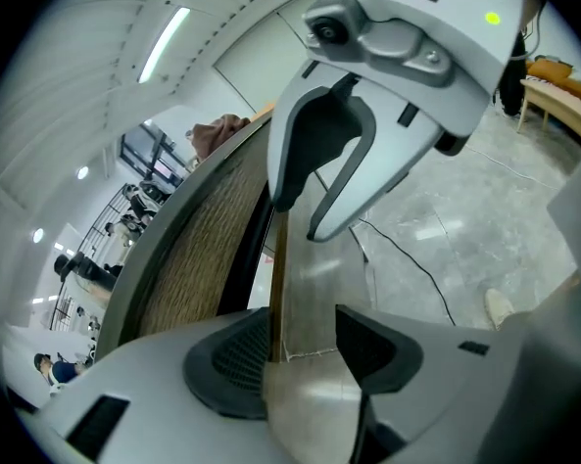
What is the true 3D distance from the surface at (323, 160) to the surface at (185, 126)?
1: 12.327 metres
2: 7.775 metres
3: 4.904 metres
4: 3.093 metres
3: 4.904 metres
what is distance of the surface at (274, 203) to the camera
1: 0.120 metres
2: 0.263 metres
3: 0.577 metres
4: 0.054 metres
1: 0.120 metres
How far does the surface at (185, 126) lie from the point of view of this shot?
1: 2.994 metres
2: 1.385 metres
1: 2.994 metres
